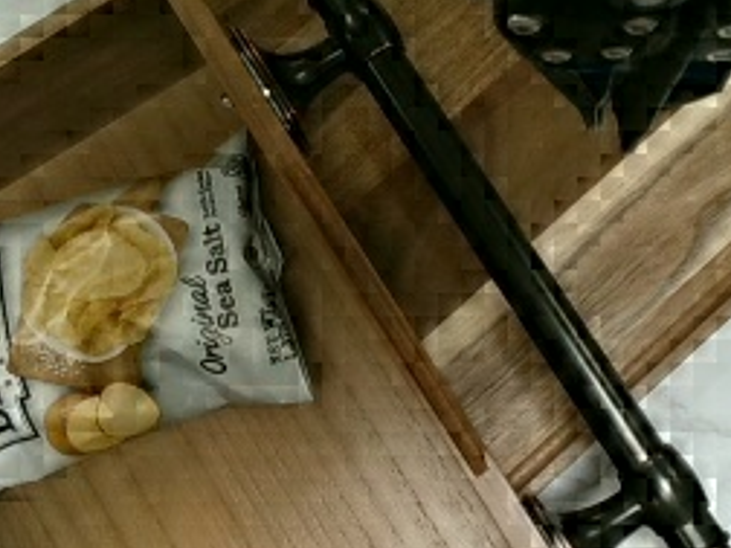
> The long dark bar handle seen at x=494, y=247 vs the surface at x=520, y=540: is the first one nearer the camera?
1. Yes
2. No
2
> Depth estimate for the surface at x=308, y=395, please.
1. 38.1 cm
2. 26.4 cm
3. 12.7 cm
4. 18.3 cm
1
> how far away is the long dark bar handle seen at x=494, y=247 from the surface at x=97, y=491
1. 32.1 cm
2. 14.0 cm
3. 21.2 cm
3
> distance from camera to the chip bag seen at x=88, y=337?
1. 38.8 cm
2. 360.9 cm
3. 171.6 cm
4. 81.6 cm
1
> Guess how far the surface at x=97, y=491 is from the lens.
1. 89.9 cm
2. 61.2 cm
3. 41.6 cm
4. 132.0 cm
3
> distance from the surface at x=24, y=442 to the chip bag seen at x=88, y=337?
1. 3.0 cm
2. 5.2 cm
2
